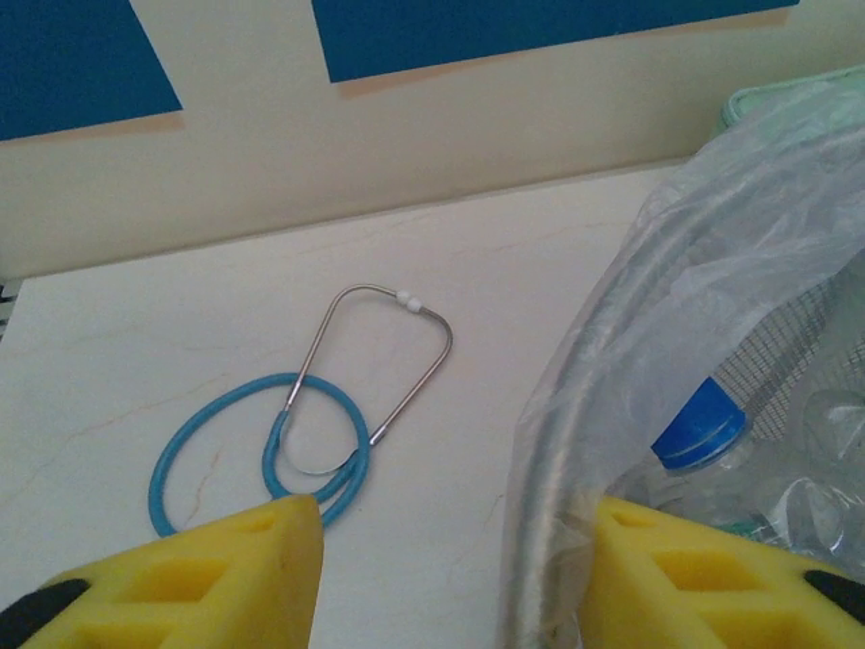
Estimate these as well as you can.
Query: For alignment with the stethoscope at pixel (341, 490), would you move the gripper left or right?
Result: Left.
Query: remaining gripper advance to the stethoscope at pixel (341, 490), in mm? A rough figure will do. Say it as you would aloud.
Result: Two hundred fifteen millimetres.
